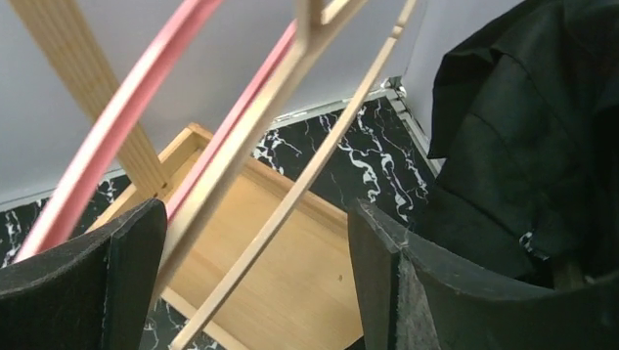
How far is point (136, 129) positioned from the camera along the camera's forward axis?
517 millimetres

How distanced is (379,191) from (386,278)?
1.927ft

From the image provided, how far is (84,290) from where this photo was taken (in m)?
0.084

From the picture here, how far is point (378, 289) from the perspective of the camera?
0.363 feet

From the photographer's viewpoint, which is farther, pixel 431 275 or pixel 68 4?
pixel 68 4

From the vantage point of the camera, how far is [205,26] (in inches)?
21.46

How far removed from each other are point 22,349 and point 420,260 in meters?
0.073

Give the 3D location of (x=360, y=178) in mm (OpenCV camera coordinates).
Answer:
(80, 5, 693)

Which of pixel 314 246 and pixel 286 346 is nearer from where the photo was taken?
pixel 286 346

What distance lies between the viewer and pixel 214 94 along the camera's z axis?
2.141ft

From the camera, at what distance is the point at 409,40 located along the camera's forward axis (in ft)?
2.369

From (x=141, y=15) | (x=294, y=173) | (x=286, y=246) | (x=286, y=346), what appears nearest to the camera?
(x=141, y=15)

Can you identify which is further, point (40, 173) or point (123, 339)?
point (40, 173)

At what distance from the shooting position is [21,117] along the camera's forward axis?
54.8 cm

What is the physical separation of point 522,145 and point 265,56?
0.465 metres

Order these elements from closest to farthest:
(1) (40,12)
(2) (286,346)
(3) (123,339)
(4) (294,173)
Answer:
1. (3) (123,339)
2. (1) (40,12)
3. (2) (286,346)
4. (4) (294,173)

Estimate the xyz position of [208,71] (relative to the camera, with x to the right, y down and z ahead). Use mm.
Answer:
(-149, -152, 611)

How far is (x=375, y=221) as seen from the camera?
0.389ft

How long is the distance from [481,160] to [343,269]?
1.332ft

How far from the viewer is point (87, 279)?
85 mm

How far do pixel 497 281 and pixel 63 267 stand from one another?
0.082 metres

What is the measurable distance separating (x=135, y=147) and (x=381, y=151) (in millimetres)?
393

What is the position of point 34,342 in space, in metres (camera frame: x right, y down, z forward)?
(-0.044, 0.027, 0.066)
